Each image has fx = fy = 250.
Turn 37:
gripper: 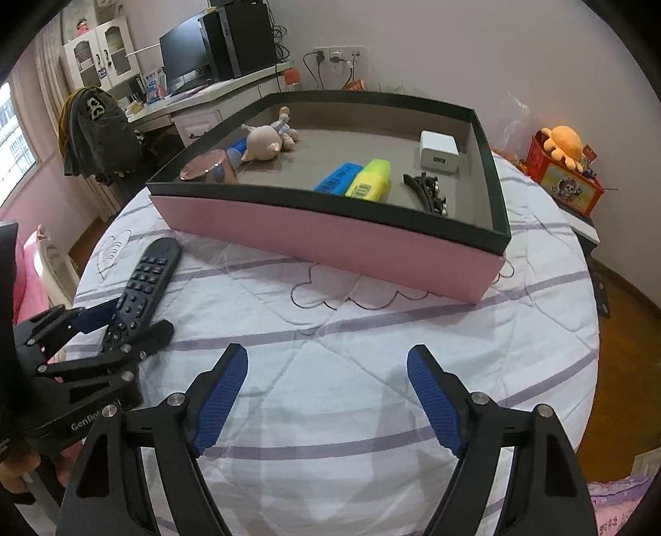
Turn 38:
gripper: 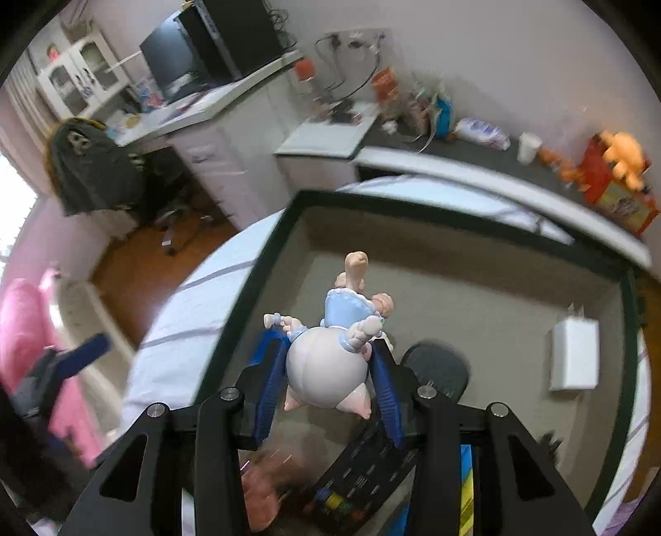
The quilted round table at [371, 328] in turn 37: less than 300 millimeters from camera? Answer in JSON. {"result": true}
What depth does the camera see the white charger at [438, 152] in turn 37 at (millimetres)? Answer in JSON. {"result_mm": 209}
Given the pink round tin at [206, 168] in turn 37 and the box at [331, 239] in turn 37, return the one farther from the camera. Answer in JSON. {"result": "pink round tin"}
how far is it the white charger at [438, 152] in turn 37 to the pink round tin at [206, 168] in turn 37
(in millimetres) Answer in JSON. {"result_mm": 212}
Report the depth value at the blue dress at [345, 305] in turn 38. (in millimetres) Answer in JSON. {"result_mm": 128}
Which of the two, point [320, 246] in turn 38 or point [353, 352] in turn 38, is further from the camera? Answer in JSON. {"result": "point [320, 246] in turn 38"}
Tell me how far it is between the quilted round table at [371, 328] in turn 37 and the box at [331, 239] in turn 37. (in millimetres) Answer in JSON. {"result_mm": 58}
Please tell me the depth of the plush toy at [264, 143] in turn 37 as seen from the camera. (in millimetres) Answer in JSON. {"result_mm": 237}
